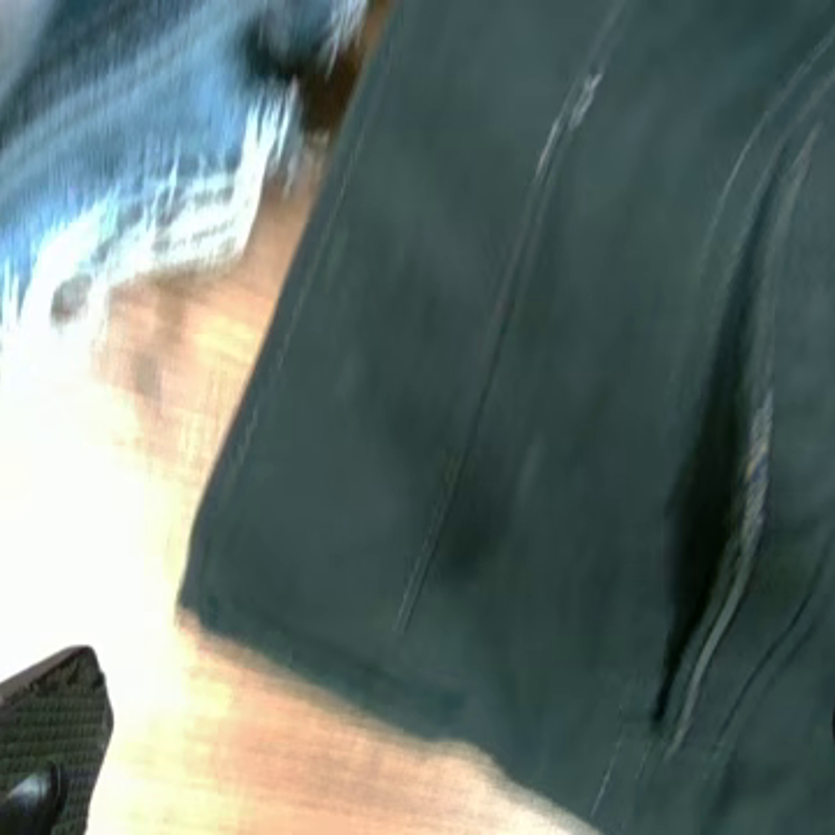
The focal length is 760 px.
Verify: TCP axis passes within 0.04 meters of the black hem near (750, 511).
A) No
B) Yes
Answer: A)
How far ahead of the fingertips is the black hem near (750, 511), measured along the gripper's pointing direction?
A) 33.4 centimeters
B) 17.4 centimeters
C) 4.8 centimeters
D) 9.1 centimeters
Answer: D)
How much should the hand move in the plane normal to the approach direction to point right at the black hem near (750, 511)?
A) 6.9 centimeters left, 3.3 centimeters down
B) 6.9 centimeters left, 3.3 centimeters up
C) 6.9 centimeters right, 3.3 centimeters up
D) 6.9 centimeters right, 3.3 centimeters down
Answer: D)
